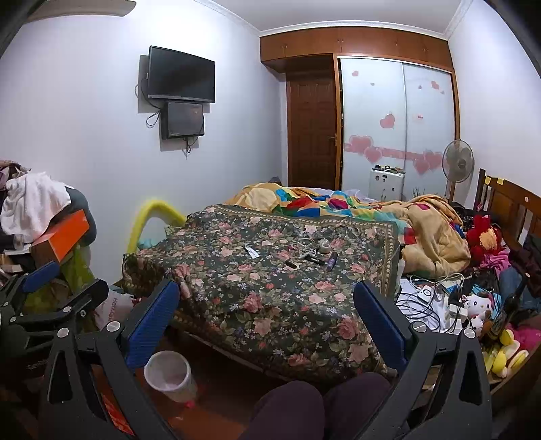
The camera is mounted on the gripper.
camera depth of the spot at pixel (166, 355): 24.0 inches
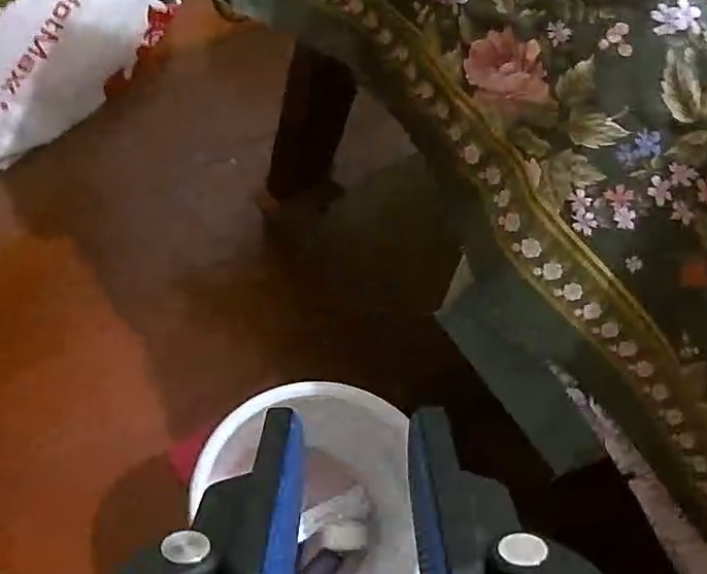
camera depth of the spot at pixel (275, 8): 15.7 inches
